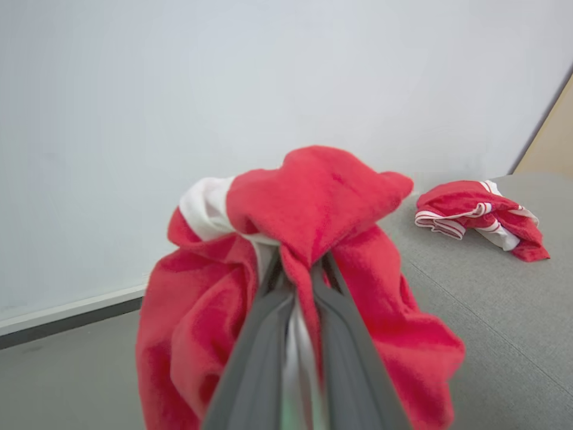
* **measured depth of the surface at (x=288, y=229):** 80 mm
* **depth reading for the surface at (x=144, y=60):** 426 mm
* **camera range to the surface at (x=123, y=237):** 552 mm
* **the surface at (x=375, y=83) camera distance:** 674 mm
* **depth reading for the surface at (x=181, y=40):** 437 mm
